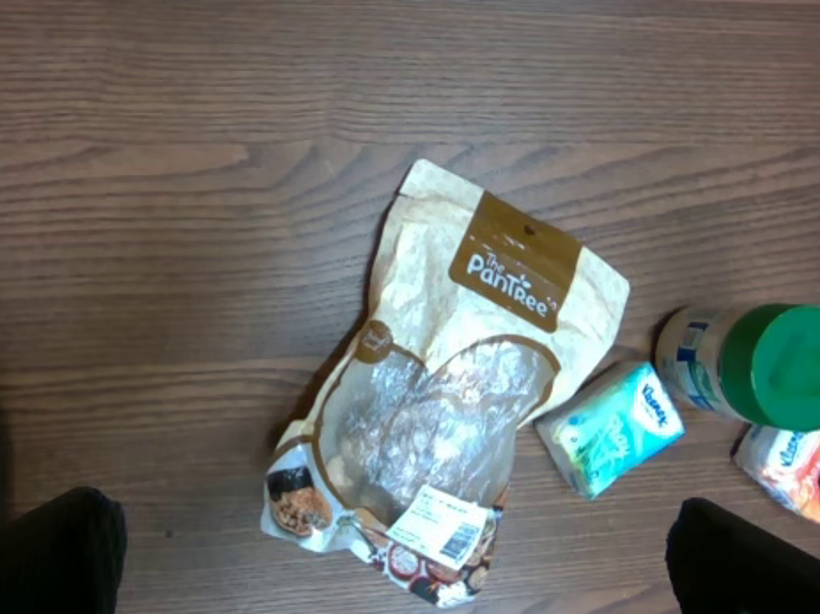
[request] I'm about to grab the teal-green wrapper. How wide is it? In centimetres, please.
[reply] 5.2 cm
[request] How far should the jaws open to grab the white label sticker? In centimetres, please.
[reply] 4.1 cm
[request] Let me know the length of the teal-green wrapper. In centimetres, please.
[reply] 7.7 cm
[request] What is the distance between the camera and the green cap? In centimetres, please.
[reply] 28.8 cm
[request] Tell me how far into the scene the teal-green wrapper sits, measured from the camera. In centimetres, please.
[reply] 33.1 cm
